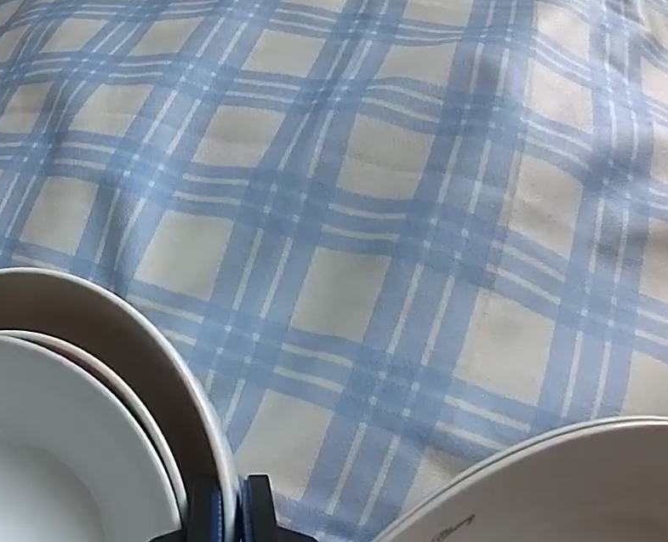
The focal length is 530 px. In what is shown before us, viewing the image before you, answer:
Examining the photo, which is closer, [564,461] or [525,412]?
[564,461]

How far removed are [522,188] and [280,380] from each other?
0.101m

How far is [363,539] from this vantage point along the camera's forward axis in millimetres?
133

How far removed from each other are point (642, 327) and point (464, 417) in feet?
0.238

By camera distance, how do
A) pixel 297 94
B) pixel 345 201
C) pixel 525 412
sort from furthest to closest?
1. pixel 297 94
2. pixel 345 201
3. pixel 525 412

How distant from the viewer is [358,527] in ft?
0.441

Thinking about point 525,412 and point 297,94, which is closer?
point 525,412

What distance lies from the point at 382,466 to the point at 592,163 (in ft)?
0.424

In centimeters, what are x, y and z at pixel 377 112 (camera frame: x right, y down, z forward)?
(1.7, -5.7, 18.4)

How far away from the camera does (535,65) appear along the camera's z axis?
0.630 feet

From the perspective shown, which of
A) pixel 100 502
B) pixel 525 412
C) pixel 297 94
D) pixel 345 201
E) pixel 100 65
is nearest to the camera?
pixel 100 502

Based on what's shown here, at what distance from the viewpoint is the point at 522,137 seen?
0.174 meters

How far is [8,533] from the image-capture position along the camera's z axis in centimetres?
10.6

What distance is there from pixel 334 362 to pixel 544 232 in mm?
82

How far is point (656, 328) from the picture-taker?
155 mm

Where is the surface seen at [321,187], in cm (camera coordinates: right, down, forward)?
(-0.4, -2.8, 17.4)

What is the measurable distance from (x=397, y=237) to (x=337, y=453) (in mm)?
68

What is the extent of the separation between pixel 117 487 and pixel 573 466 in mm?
111

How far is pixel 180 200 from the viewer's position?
6.90 inches

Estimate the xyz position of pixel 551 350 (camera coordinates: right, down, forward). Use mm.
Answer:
(69, 22, 155)

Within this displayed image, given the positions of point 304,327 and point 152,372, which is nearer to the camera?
point 152,372

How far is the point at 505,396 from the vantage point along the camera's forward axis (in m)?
0.149

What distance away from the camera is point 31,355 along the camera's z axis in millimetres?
109
